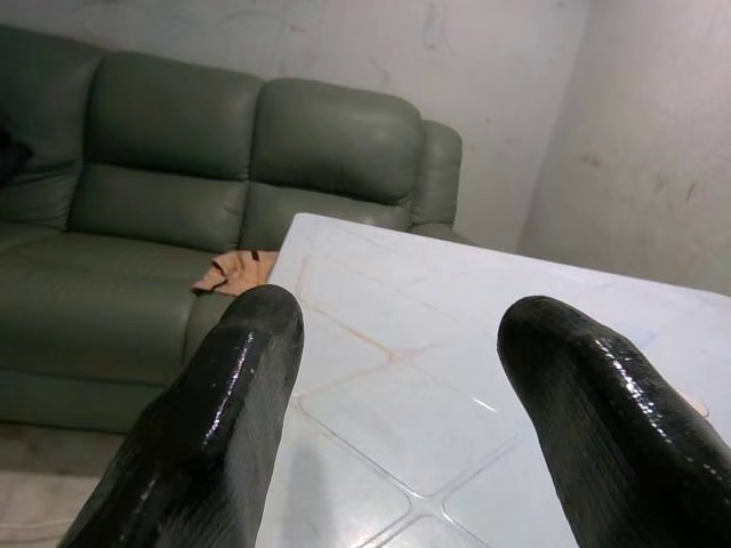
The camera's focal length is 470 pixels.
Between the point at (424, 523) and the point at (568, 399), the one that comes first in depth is the point at (568, 399).
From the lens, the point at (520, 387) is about 9.7 cm away.
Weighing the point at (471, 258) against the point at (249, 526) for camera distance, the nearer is the point at (249, 526).
